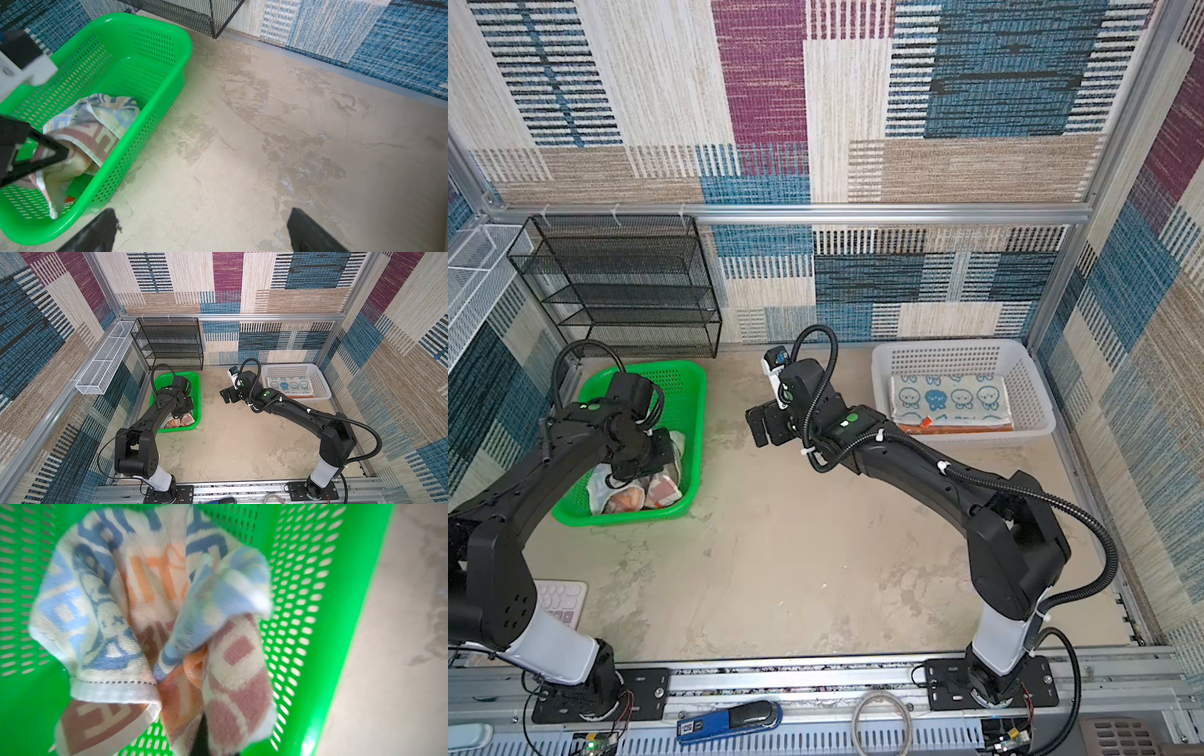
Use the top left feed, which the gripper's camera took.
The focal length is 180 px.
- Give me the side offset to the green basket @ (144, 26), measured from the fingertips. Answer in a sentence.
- It comes to 118 mm left.
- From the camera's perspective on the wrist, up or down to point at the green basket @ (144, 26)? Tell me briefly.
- Direction: up.
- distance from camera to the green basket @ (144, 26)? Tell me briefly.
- Maybe 377 mm.
